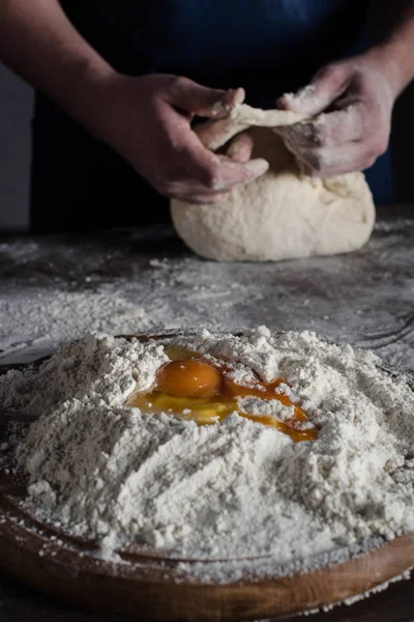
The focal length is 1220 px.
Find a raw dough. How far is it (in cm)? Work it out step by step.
Location: (276, 204)
Edges: (173, 200), (374, 208)
Size in the image = √((374 − 173)² + (208 − 200)²) = 201 px
Physical size ≈ 22.0 cm
Depth = focal length × physical size / size in the image = 1220 × 22.0 / 201 = 133.5 cm
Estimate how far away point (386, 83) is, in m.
1.358
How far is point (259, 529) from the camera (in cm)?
82.7
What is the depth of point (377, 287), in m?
1.271
